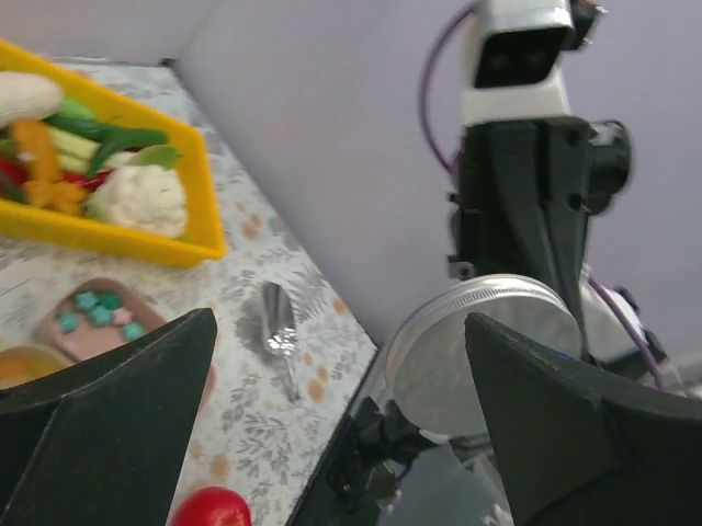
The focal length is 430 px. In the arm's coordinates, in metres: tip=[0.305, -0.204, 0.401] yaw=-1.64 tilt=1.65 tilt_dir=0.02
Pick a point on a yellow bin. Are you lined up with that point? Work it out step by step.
Yellow bin: pixel (20, 219)
Going straight down, the gripper lands: left of the picture
Error right in the picture ≈ -0.118 m, after correcting for the viewing angle (in raw pixels, the point is right of the landing spot)
Error up in the picture ≈ 0.251 m
Picture right, in the arm's axes = (cos(yaw), sin(yaw)) = (cos(-1.64), sin(-1.64)) = (-0.069, -0.998)
Picture up, in the arm's axes = (-sin(yaw), cos(yaw)) = (0.998, -0.069)
Move = error right · picture right + error up · picture up = -0.118 · (-0.069, -0.998) + 0.251 · (0.998, -0.069) = (0.259, 0.100) m
New position = tip + move = (0.305, -0.204) + (0.259, 0.100) = (0.564, -0.104) m
Distance to move = √(0.259² + 0.100²) = 0.278 m
Lined up (within 0.02 m)? 0.278 ≥ 0.02, so no
